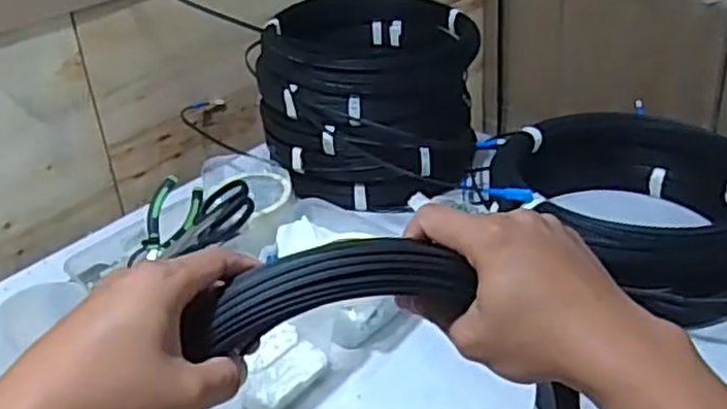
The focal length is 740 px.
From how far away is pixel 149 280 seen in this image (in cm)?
35.4

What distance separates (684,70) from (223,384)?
1.286 metres

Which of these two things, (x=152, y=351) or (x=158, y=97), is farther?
(x=158, y=97)

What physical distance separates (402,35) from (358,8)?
76 millimetres

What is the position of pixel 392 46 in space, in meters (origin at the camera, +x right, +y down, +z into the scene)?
(0.042, -0.233, 1.070)

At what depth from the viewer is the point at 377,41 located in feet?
3.508

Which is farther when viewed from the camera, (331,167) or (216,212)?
(331,167)

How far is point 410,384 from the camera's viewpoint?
2.263 ft

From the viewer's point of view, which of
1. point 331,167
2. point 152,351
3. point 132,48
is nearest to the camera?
point 152,351

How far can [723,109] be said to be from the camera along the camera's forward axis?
1.381 metres

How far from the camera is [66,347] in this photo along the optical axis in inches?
12.80

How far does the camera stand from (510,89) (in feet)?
5.635

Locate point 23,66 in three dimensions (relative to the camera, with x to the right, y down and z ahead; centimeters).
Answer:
(-43.3, -17.6, 92.3)

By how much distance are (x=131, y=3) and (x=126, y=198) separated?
290 mm

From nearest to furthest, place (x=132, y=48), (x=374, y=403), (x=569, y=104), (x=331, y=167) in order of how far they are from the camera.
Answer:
(x=374, y=403)
(x=331, y=167)
(x=132, y=48)
(x=569, y=104)

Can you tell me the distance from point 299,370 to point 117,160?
1.791ft

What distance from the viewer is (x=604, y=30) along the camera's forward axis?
4.860ft

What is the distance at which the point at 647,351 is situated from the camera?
359 mm

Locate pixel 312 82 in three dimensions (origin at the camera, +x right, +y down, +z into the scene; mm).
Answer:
(-59, -142, 849)

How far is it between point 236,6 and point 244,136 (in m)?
0.227

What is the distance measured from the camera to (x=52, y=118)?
3.217ft

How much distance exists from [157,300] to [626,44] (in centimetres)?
132.6

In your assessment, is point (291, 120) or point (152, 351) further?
point (291, 120)
